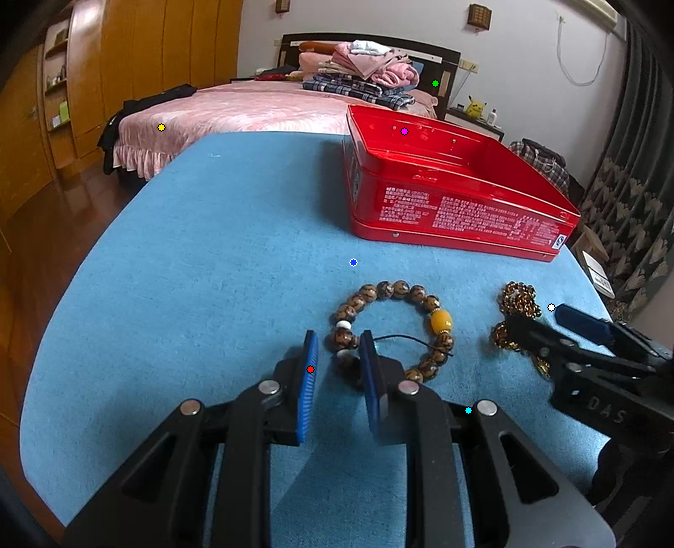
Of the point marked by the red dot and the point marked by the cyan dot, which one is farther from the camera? The point marked by the red dot
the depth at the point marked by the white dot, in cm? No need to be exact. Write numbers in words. Seventeen centimetres
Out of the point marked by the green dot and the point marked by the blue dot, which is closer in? The point marked by the blue dot
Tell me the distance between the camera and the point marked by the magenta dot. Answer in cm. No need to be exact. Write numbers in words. Thirty-three centimetres
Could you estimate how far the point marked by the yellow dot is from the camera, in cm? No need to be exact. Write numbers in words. Seventy centimetres
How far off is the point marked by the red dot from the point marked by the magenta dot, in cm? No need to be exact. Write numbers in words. Thirty-six centimetres
